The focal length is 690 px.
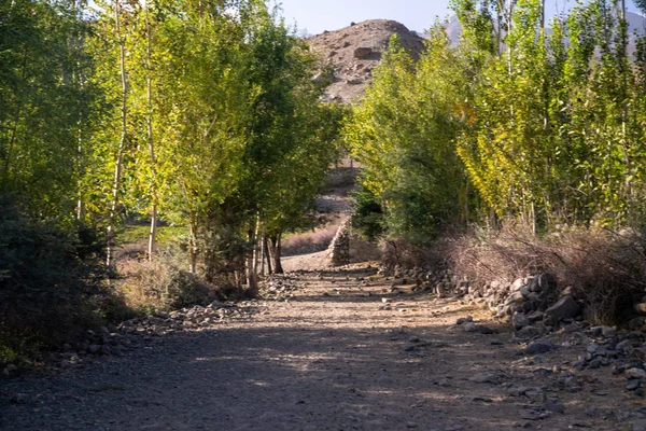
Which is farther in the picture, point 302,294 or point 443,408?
point 302,294

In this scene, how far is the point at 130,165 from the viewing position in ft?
63.1

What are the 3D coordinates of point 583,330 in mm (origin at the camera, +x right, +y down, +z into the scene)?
(4178, 1842, 11133)

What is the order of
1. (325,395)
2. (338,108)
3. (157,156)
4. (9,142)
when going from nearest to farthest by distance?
1. (325,395)
2. (9,142)
3. (157,156)
4. (338,108)

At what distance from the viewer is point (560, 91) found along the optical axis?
1592 centimetres

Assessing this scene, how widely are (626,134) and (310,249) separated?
4125 centimetres

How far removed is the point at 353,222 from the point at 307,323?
22.2 m

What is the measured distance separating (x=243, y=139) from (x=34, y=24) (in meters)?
10.4

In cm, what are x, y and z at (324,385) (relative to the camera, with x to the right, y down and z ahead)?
(2, 219, 894)

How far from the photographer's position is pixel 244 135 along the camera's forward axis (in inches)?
849

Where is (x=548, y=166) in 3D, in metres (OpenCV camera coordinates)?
(5.20, -1.13, 15.97)

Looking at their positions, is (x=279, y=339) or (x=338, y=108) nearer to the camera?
(x=279, y=339)

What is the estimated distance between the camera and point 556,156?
51.6 ft

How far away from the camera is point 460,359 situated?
10.8m

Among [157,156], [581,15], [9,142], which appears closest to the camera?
[9,142]

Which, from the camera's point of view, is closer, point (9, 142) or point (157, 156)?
point (9, 142)

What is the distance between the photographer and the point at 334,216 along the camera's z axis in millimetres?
54906

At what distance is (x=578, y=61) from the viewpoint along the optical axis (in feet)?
52.3

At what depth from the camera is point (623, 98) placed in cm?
1464

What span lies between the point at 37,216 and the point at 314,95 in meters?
26.8

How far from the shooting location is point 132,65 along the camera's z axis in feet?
64.8

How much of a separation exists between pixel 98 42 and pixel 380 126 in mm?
15760

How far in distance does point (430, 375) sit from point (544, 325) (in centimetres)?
337
